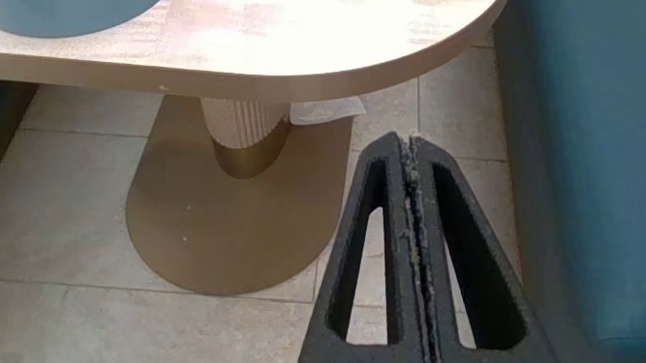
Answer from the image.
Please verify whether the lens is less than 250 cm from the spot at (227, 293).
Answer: yes
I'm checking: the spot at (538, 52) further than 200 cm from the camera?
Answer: no
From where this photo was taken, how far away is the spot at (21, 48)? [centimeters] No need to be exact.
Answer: 32 cm
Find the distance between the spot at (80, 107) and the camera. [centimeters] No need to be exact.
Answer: 126 cm
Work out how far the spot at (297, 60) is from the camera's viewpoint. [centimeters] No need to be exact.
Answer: 32 cm
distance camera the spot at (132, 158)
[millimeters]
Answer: 1188 mm
